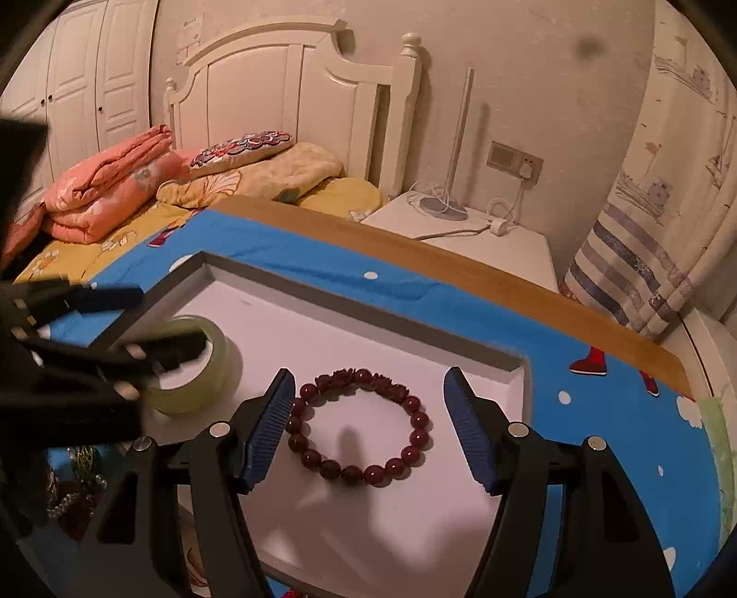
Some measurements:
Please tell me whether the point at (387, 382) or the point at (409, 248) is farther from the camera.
the point at (409, 248)
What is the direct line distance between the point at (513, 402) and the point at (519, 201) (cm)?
84.5 centimeters
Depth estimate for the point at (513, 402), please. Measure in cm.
16.7 centimeters
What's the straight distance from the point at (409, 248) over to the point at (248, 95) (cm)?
118.4 centimeters
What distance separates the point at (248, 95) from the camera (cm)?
90.8 centimeters
